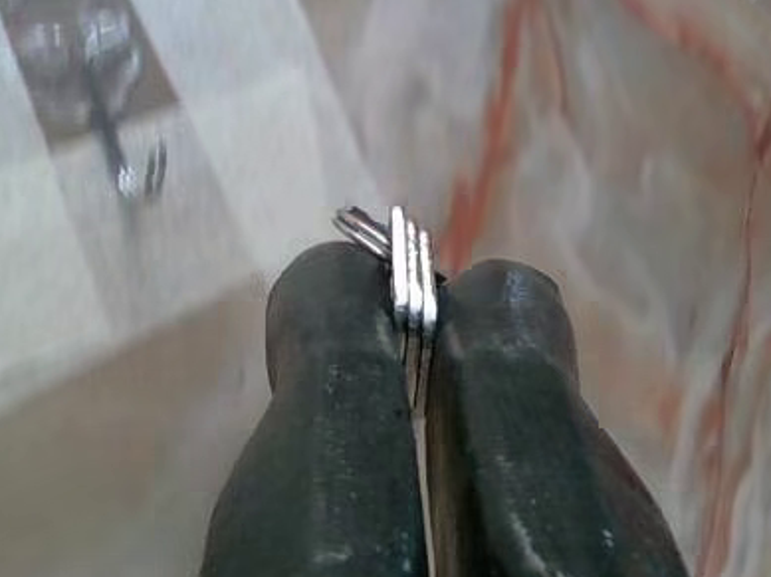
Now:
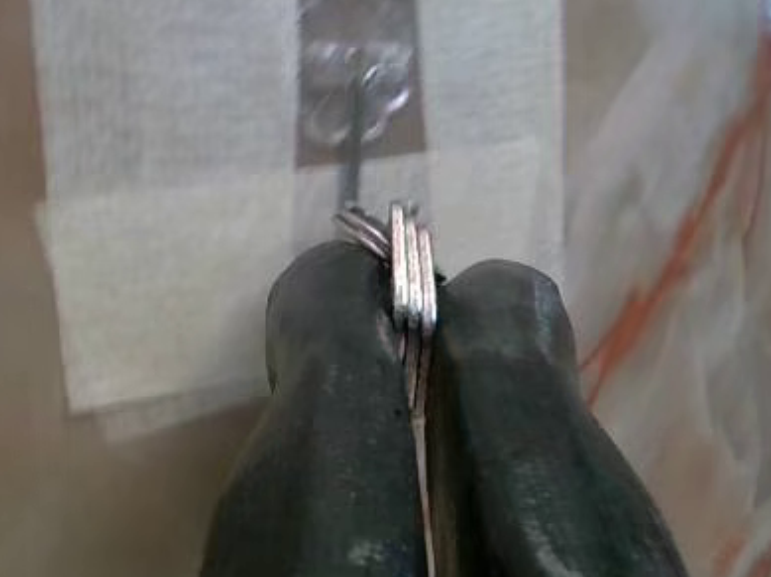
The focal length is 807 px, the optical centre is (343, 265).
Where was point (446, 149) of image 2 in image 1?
[202, 99]
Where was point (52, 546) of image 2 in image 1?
out of view
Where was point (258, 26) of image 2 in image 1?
out of view
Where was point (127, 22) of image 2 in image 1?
out of view
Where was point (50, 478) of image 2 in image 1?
out of view
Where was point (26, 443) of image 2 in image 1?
out of view
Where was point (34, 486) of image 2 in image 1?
out of view
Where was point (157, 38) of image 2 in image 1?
out of view
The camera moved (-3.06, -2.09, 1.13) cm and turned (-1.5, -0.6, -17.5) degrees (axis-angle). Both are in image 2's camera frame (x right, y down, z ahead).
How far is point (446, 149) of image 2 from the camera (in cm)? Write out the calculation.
Same point in image 1: (202, 99)
Lens distortion: small
Without the rotation = (202, 99) rotated by (1.5, 0.6, 17.5) degrees = (270, 44)
Shift in x = 270 - 446 = -176 px
Pixels from centre = 270 - 343 = -73 px
Depth = (focal length * move right - pixels from centre * move ahead) / shift = (807 * (-3.06) - (-73) * 1.13) / (-176) = (-2469.42 - (-82.49)) / (-176) = -2386.93 / (-176) = 13.6 cm
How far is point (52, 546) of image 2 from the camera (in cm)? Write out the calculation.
Same point in image 1: out of view, so can't triangulate
Estimated depth ≈ 11.0 cm
